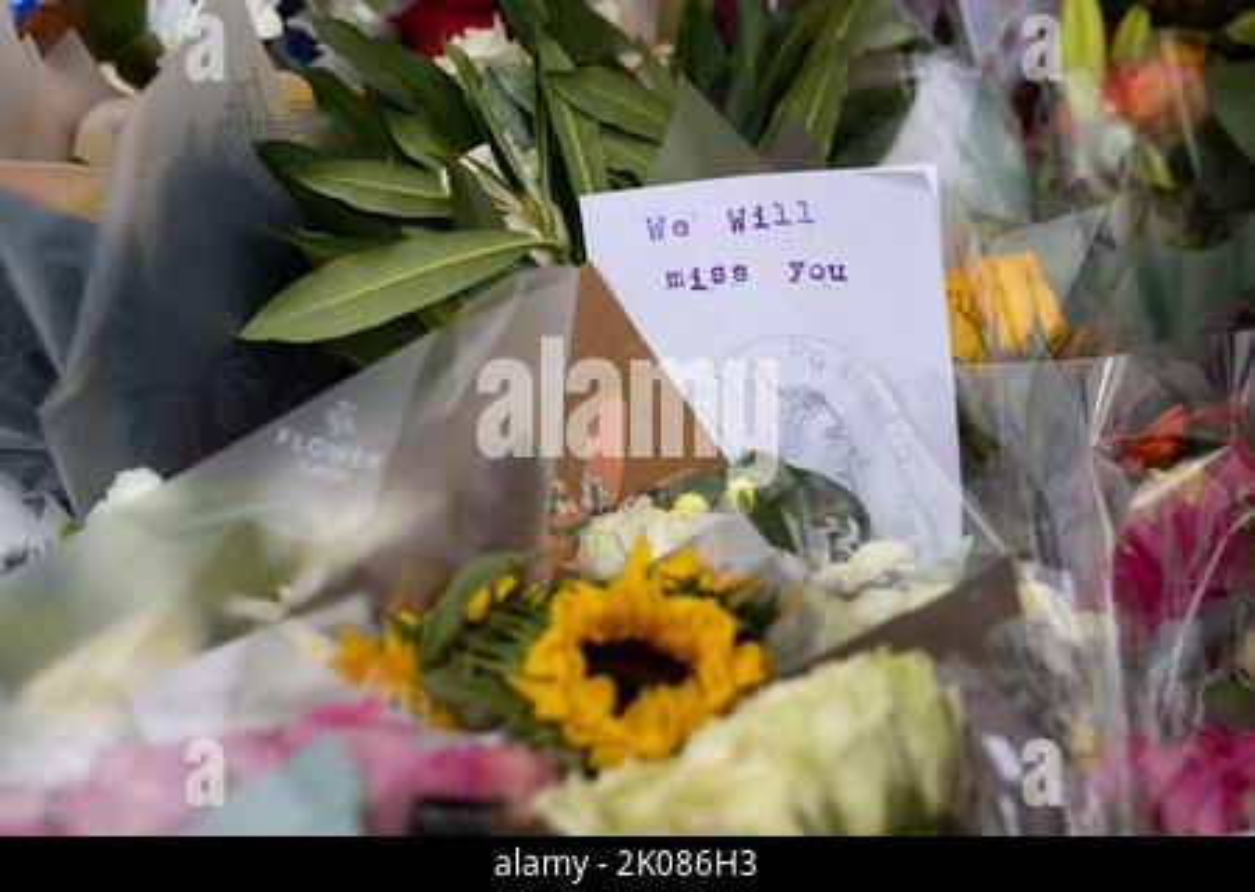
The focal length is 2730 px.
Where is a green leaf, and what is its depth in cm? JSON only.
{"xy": [386, 285], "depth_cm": 126.1}
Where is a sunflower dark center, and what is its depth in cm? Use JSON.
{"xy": [634, 667], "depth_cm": 98.6}
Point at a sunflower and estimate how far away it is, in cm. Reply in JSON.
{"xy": [634, 664], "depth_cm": 98.7}
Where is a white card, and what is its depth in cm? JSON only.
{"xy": [804, 324], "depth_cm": 124.4}
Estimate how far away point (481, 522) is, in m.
1.06
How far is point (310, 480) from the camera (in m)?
1.04
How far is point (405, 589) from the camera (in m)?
1.03
